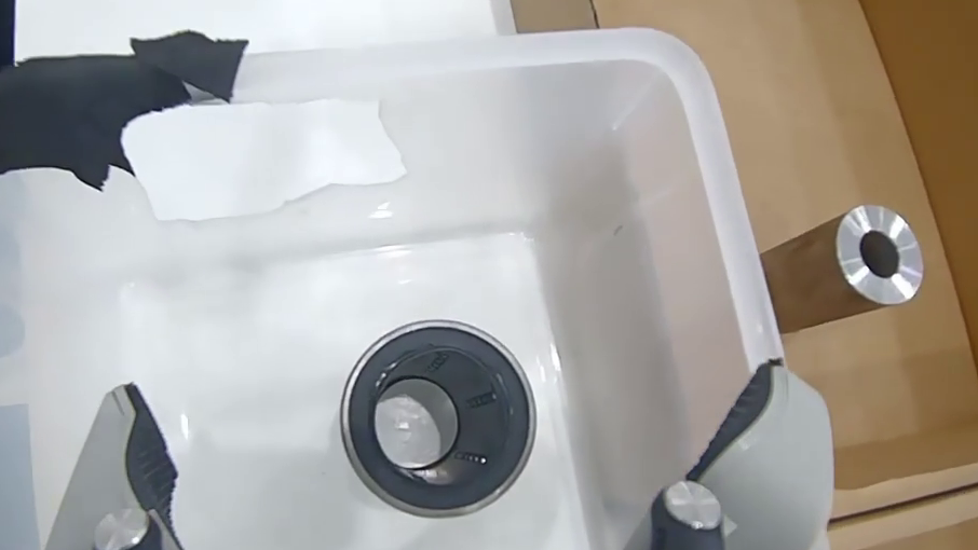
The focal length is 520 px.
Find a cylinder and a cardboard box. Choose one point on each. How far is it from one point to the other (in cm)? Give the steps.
Cylinder: pixel (861, 260), depth ≈ 17.4 cm
Cardboard box: pixel (871, 23), depth ≈ 25.6 cm
Gap across the image ≈ 16.8 cm
Depth gap = 25.6 − 17.4 = 8.2 cm
Distance = √(gap across the image² + depth gap²) = √(16.8² + 8.2²) = 18.7 cm
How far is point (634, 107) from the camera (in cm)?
14.1
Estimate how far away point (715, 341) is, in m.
0.127
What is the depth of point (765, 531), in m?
0.081
